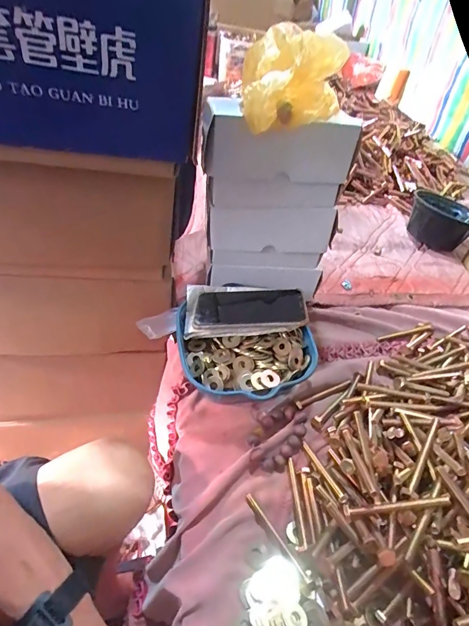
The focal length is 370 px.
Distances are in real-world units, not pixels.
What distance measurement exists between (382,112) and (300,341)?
0.94m

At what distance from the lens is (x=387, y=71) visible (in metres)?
1.61

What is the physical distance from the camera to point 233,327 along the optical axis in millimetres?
504

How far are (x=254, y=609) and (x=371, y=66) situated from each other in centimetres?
198.2

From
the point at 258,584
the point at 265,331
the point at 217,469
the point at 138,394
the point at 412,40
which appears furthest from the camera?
the point at 412,40

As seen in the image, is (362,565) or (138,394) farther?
(138,394)

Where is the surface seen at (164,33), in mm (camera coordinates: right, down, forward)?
(-57, -227, 299)

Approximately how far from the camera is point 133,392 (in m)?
0.75

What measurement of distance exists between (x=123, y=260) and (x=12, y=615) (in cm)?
38.1

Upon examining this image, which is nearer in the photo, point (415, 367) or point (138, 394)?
point (415, 367)

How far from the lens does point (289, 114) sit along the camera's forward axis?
1.326 feet

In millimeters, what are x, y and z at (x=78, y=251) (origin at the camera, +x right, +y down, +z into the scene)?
(-204, -80, 481)

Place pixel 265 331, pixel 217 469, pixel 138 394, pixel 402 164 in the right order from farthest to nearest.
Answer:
pixel 402 164 → pixel 138 394 → pixel 265 331 → pixel 217 469

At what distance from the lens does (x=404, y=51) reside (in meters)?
1.61

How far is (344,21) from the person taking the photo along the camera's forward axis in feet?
6.92

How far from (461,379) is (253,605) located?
1.416 ft

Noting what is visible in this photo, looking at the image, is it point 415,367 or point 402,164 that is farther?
point 402,164

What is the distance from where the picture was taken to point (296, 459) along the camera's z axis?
0.47 meters

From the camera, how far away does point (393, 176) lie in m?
1.00

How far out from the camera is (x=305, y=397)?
0.53m

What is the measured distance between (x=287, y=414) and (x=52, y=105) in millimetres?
439

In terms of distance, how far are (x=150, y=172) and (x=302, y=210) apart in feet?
0.70

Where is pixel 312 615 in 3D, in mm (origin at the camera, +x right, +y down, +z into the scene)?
(77, 295, 360)
